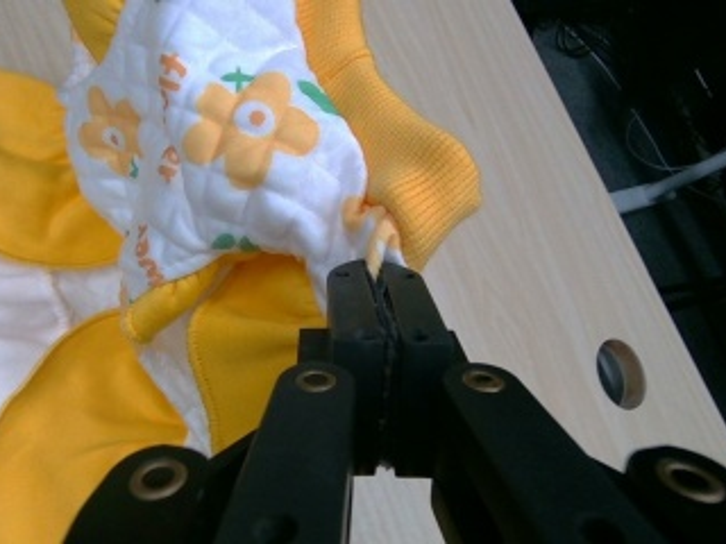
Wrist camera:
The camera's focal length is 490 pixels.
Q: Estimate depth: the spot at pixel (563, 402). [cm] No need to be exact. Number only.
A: 33
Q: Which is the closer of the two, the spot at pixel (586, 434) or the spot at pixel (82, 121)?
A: spot at pixel (82, 121)
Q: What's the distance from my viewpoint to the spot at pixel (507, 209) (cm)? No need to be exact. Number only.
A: 36
